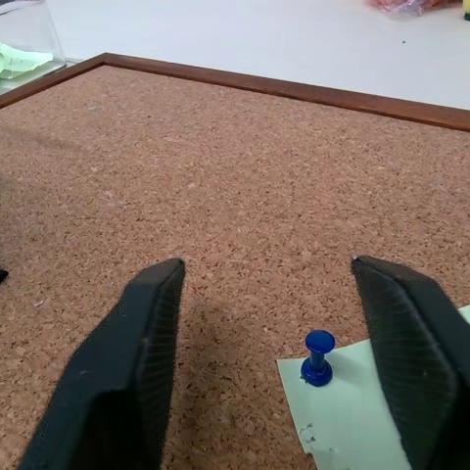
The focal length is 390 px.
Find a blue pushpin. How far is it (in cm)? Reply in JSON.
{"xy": [317, 355], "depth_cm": 8.7}
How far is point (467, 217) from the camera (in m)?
0.131
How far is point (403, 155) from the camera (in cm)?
16.4
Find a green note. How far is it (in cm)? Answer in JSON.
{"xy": [352, 411], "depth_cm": 8.6}
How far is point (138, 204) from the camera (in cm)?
15.6
